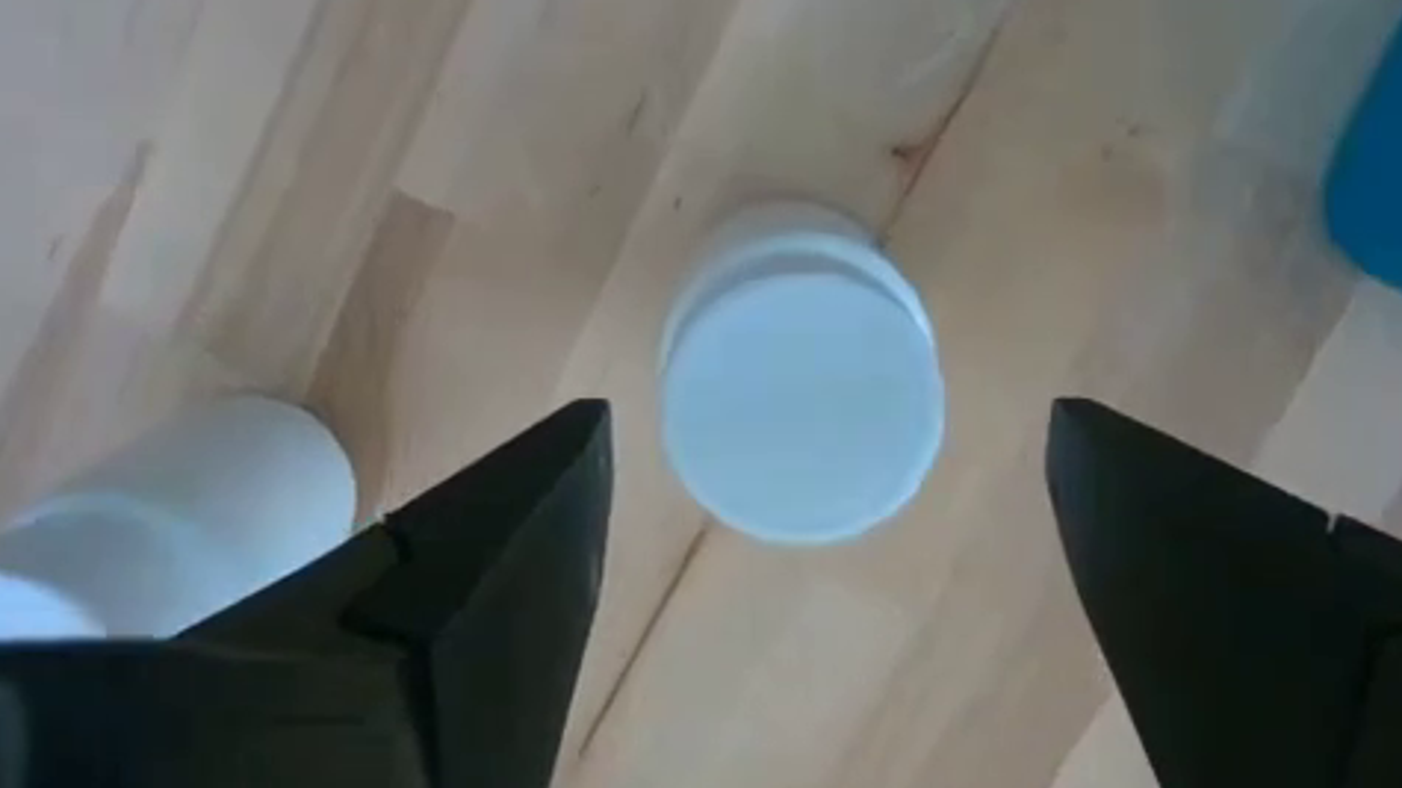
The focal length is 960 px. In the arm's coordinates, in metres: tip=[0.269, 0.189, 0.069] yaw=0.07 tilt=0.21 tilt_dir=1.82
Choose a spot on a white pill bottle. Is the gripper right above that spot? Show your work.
White pill bottle: at (798, 411)
Spot straight below the gripper: (855, 439)
Offset right in the picture ≈ -0.006 m
Offset up in the picture ≈ 0.003 m
Picture right, in the arm's axes = (cos(yaw), sin(yaw)) = (cos(0.07), sin(0.07)) = (0.998, 0.070)
Picture up, in the arm's axes = (-sin(yaw), cos(yaw)) = (-0.070, 0.998)
Move = offset right × picture right + offset up × picture up = -0.006 × (0.998, 0.070) + 0.003 × (-0.070, 0.998) = (-0.006, 0.003) m
Goal = tip + move = (0.269, 0.189) + (-0.006, 0.003) = (0.263, 0.192) m
Length of the move = √((-0.006)² + 0.003²) = 0.007 m
Lined up (within 0.02 m)? 0.007 < 0.02, so yes
